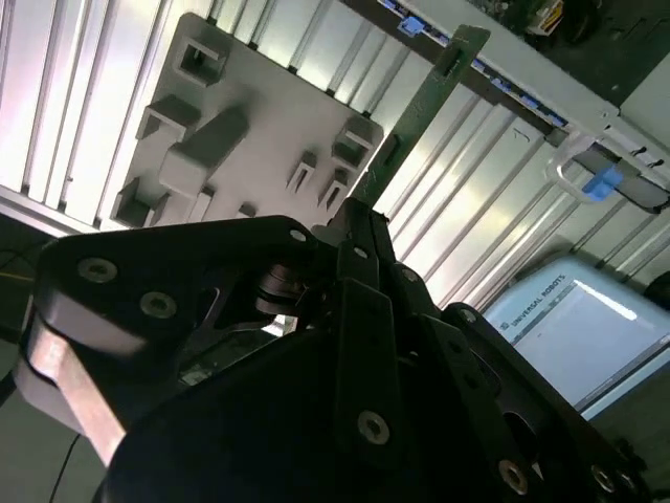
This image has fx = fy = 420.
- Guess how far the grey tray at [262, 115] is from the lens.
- 39.2 centimeters
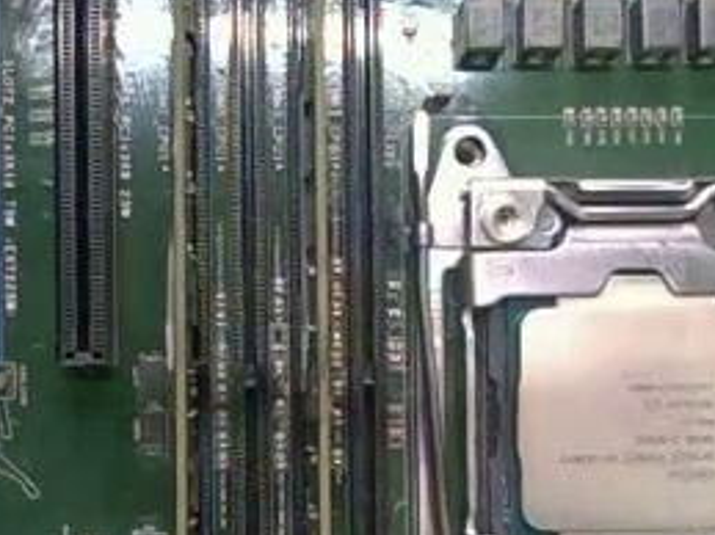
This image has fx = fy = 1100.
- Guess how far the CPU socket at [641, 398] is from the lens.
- 19.1 centimeters
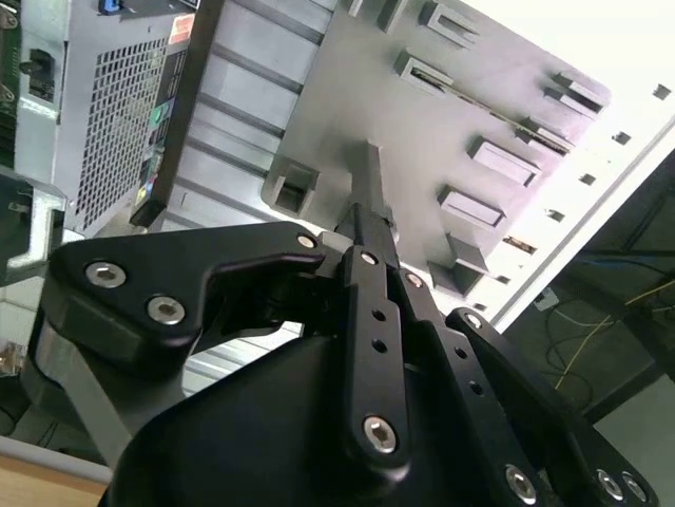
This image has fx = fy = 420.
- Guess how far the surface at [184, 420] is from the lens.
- 6.0 centimeters
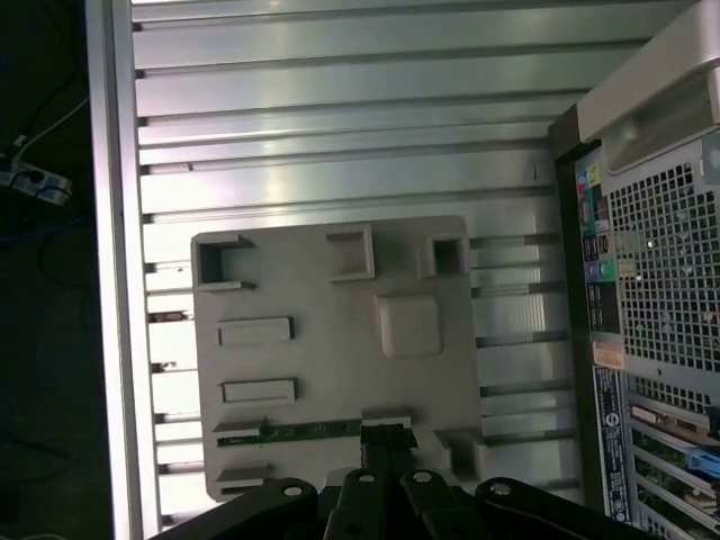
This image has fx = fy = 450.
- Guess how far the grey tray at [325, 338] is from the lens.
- 34.7 centimeters
